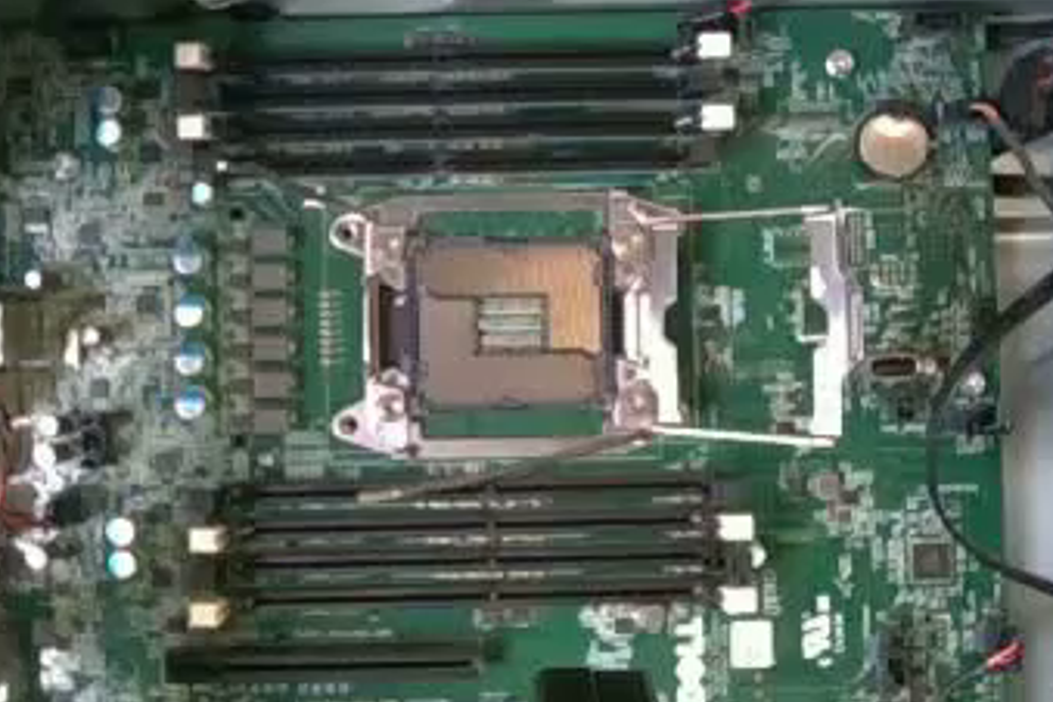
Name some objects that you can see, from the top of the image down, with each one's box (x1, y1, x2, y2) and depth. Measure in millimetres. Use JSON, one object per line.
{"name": "black RAM slot", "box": [217, 47, 702, 90], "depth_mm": 360}
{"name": "black RAM slot", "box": [221, 84, 699, 127], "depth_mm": 358}
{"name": "black RAM slot", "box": [221, 103, 696, 146], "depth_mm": 359}
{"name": "black RAM slot", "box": [224, 115, 680, 158], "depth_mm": 359}
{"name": "black RAM slot", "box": [224, 140, 718, 180], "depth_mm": 358}
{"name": "metal CPU socket", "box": [332, 193, 680, 460], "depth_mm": 357}
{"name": "black RAM slot", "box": [230, 491, 708, 534], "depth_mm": 354}
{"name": "black RAM slot", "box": [233, 528, 708, 572], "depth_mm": 355}
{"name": "black RAM slot", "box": [245, 575, 708, 609], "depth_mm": 354}
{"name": "white plastic connector", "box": [186, 596, 230, 631], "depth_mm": 337}
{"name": "black RAM slot", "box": [165, 640, 488, 683], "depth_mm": 350}

